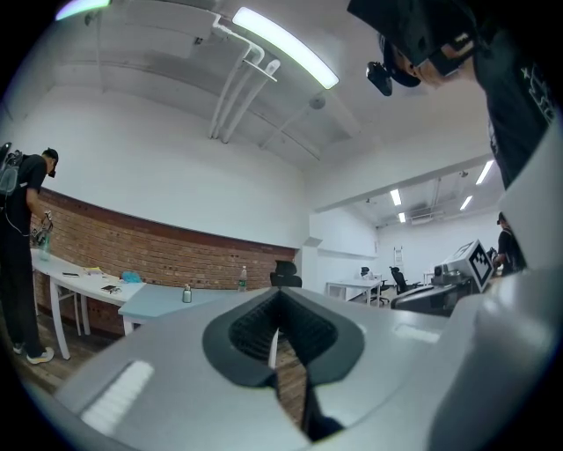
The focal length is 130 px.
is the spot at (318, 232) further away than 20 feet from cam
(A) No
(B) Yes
(A) No
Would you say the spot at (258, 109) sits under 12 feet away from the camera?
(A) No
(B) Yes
(B) Yes
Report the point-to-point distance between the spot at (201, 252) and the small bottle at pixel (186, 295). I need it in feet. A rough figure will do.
2 feet
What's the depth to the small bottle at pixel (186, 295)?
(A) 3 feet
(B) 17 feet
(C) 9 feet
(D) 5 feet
(A) 3 feet
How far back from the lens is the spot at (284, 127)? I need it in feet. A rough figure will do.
6 feet
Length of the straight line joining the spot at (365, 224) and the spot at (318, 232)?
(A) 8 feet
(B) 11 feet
(B) 11 feet
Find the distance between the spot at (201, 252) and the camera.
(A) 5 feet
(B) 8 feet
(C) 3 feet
(A) 5 feet
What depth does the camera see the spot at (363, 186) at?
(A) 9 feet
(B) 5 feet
(B) 5 feet
